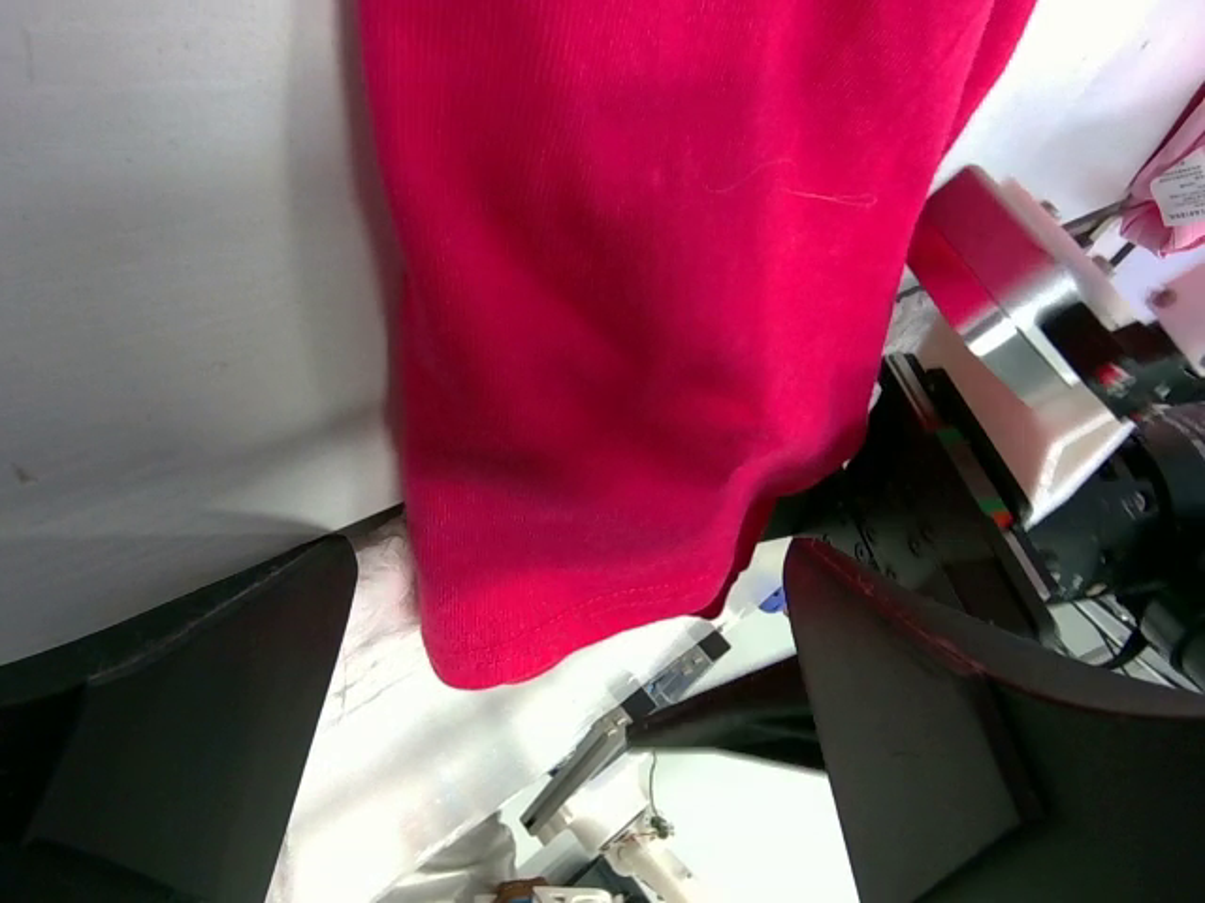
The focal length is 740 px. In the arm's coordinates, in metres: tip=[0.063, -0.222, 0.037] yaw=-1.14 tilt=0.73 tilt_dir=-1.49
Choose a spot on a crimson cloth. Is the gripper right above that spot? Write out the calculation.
Crimson cloth: pixel (654, 198)
Going straight down, the gripper lands at: (552, 528)
Offset right in the image ~ 0.028 m
Offset up in the image ~ 0.068 m
Image right, in the arm's axes = (cos(yaw), sin(yaw)) = (cos(-1.14), sin(-1.14)) = (0.418, -0.909)
Image up, in the arm's axes = (-sin(yaw), cos(yaw)) = (0.909, 0.418)
Move = offset right * image right + offset up * image up = 0.028 * (0.418, -0.909) + 0.068 * (0.909, 0.418) = (0.074, 0.003) m
Goal = tip + move = (0.063, -0.222) + (0.074, 0.003) = (0.137, -0.219) m
Distance to move = sqrt(0.074**2 + 0.003**2) = 0.074 m
Lined up (within 0.02 m)? 0.074 >= 0.02, so no
